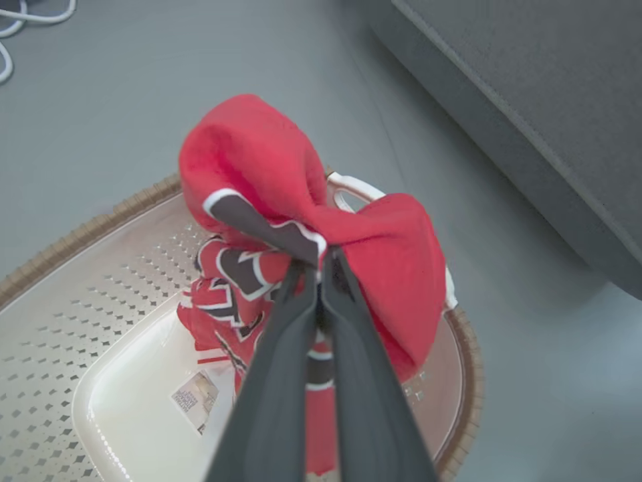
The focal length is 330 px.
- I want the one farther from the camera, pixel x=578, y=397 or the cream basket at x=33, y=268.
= pixel x=578, y=397
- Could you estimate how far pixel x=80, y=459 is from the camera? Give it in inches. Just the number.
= 10.0
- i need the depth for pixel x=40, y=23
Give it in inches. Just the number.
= 15.7
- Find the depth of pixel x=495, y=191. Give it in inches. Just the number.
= 16.2
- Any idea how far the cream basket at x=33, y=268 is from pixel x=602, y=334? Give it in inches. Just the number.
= 21.0
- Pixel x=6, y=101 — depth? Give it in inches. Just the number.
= 14.3
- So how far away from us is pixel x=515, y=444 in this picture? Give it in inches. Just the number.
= 12.7
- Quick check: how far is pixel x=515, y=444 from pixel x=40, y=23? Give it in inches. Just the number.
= 29.4
